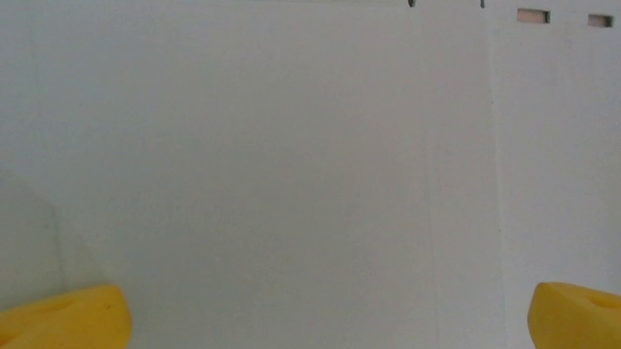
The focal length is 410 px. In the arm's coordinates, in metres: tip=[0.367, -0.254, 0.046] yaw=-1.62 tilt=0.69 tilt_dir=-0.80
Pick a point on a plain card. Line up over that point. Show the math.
Plain card: at (257, 172)
Where the gripper would land: (286, 281)
Offset right in the picture: about -0.009 m
Offset up in the picture: about 0.031 m
Picture right, in the arm's axes = (cos(yaw), sin(yaw)) = (cos(-1.62), sin(-1.62)) = (-0.049, -0.999)
Picture up, in the arm's axes = (-sin(yaw), cos(yaw)) = (0.999, -0.049)
Move = offset right * picture right + offset up * picture up = -0.009 * (-0.049, -0.999) + 0.031 * (0.999, -0.049) = (0.031, 0.007) m
Goal = tip + move = (0.367, -0.254) + (0.031, 0.007) = (0.398, -0.247) m
Length of the move = sqrt(0.031^2 + 0.007^2) = 0.032 m
Lined up to begin with (within 0.02 m)? 0.032 >= 0.02, so no
